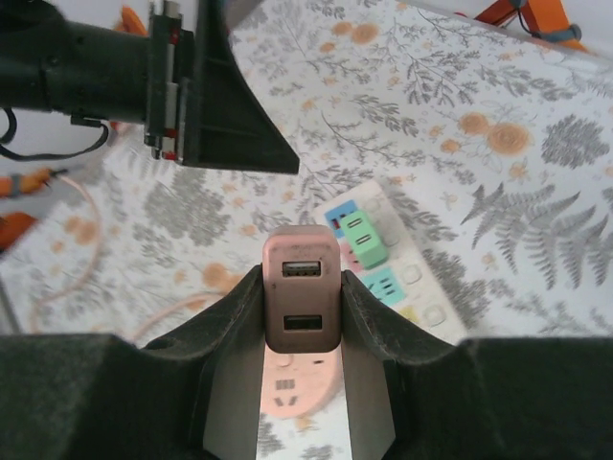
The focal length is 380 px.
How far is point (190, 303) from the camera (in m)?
0.445
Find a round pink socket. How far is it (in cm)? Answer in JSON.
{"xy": [301, 382], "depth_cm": 33.8}
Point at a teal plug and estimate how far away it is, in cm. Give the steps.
Location: (371, 253)
Edge pixels: (348, 215), (378, 264)
Apparent size = sqrt((378 - 348)^2 + (264 - 215)^2) = 57 px
True size: about 5.3 cm
Depth = focal length * true size / apparent size = 380 * 5.3 / 57 = 35.3 cm
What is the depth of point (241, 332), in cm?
8.3
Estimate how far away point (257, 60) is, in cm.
59.1
